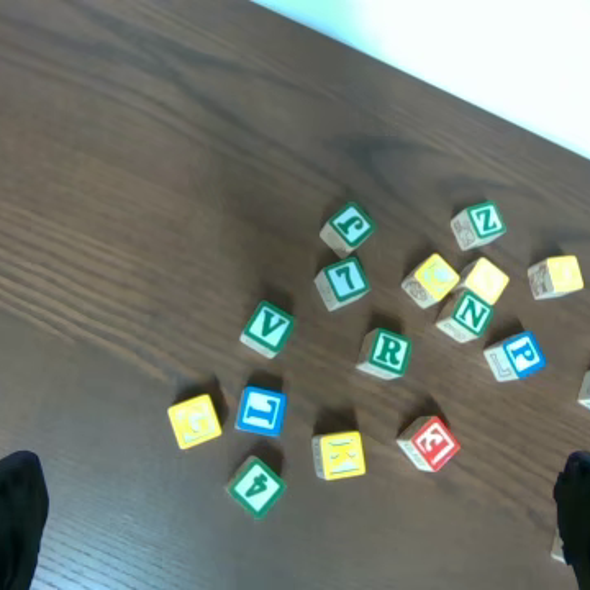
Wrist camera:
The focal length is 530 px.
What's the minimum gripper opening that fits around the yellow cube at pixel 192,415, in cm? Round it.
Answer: 3 centimetres
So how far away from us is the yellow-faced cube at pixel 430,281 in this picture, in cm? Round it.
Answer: 43 centimetres
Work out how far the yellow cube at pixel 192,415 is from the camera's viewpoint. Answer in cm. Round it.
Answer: 37 centimetres
